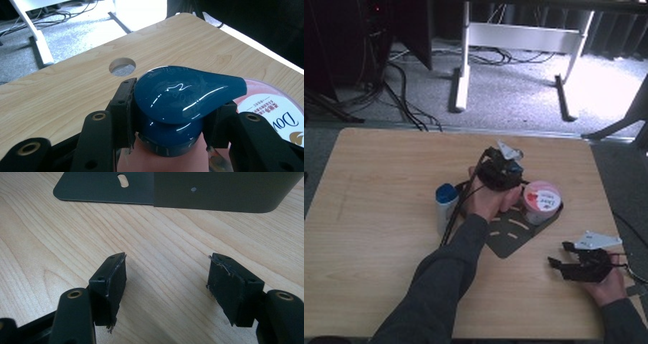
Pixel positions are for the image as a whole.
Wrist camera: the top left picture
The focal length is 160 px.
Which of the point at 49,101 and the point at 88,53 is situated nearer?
the point at 49,101

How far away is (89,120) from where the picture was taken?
69 millimetres

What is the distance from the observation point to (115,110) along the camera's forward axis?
7.6 cm

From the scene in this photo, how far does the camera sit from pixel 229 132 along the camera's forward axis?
0.256 feet

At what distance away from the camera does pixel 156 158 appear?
96 millimetres

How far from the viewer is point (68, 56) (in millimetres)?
1212

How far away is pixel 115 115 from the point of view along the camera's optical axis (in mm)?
77

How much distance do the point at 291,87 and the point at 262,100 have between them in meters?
0.16

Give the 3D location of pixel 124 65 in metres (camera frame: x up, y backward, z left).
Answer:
(0.040, -0.302, 0.054)

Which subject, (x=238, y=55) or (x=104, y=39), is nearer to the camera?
(x=238, y=55)

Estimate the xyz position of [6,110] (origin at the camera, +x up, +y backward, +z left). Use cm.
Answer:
(-3.6, -23.4, 22.1)

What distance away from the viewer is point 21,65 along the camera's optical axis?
3.758ft

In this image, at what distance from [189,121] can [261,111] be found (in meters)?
0.12

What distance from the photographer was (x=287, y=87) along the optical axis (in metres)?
0.26

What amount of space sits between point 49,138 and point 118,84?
123 mm

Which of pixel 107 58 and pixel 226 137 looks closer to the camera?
pixel 226 137

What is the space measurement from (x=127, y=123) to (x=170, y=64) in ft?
0.76
